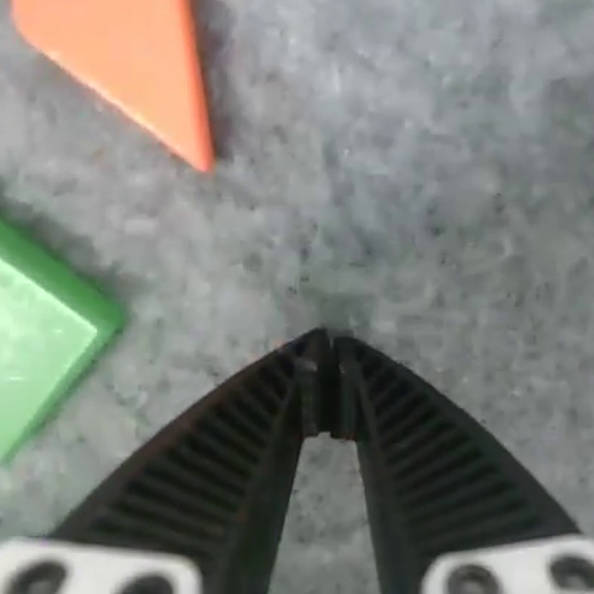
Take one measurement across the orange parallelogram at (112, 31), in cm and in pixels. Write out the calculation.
Actual size ≈ 2.5 cm
Edge pixels: (30, 44), (194, 19)
Size in pixels = √((194 - 30)² + (44 - 19)²) = 166 px
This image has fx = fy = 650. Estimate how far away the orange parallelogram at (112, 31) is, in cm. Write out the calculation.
Distance from the camera = focal length × actual size / size in pixels = 650 × 2.5 / 166 = 9.8 cm
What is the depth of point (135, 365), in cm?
12.3
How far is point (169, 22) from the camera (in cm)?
10.3
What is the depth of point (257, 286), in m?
0.12
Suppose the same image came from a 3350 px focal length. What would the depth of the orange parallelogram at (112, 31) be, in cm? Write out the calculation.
Distance from the camera = focal length × actual size / size in pixels = 3350 × 2.5 / 166 = 50.5 cm
